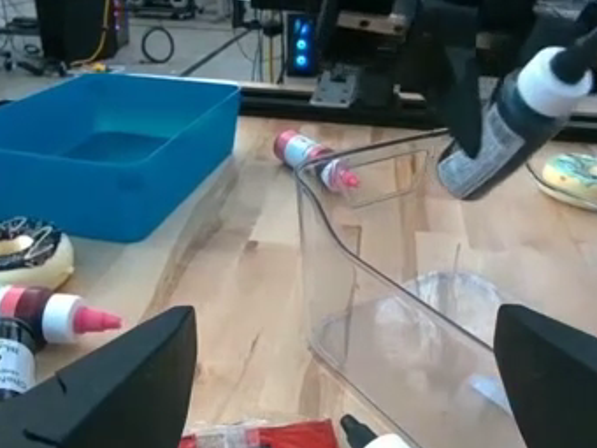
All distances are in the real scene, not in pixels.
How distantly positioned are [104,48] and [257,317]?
183.52 inches

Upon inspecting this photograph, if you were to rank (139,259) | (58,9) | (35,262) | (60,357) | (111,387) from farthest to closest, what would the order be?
1. (58,9)
2. (139,259)
3. (35,262)
4. (60,357)
5. (111,387)

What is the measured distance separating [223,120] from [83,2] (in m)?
4.35

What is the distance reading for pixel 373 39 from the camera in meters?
0.33

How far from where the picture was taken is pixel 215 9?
5370mm

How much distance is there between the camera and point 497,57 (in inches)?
12.88

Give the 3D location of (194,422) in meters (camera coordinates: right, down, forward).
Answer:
(-0.052, 0.099, 0.284)

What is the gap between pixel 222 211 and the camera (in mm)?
496

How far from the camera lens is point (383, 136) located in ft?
2.29

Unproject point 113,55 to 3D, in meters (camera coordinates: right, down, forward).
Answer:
(-1.513, -1.375, 4.634)

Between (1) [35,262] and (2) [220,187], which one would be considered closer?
(1) [35,262]

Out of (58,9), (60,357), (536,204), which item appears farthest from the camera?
(58,9)

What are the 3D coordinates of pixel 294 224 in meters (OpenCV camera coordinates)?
(-0.004, 0.000, 0.481)

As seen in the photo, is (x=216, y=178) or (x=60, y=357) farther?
(x=216, y=178)

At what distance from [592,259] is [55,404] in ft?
1.51

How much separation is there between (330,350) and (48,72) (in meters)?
4.55

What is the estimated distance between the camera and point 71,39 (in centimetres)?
431.1

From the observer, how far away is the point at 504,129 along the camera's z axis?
10.24 inches

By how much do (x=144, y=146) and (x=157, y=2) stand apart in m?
5.03

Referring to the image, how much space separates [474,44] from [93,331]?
0.856ft

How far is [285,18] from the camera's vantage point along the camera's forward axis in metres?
1.11

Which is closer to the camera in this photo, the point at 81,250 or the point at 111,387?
the point at 111,387

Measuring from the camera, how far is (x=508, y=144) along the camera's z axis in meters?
0.26
